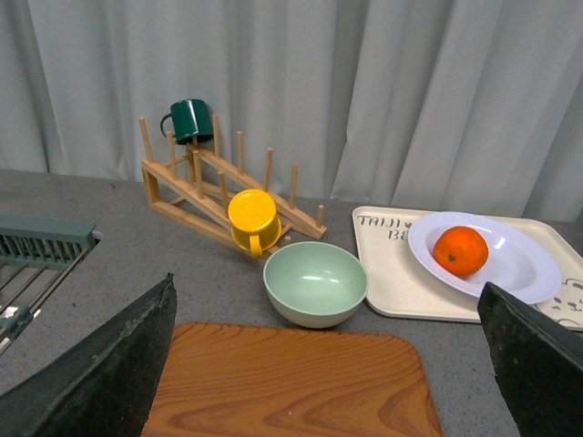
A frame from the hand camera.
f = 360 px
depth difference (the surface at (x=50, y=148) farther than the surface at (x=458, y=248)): 23.5 centimetres.
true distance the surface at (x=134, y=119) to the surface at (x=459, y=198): 67.1 centimetres.
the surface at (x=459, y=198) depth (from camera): 73.6 centimetres.
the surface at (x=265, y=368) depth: 40.6 centimetres.
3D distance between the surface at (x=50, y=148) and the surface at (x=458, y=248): 82.8 centimetres.
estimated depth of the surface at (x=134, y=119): 71.5 centimetres.
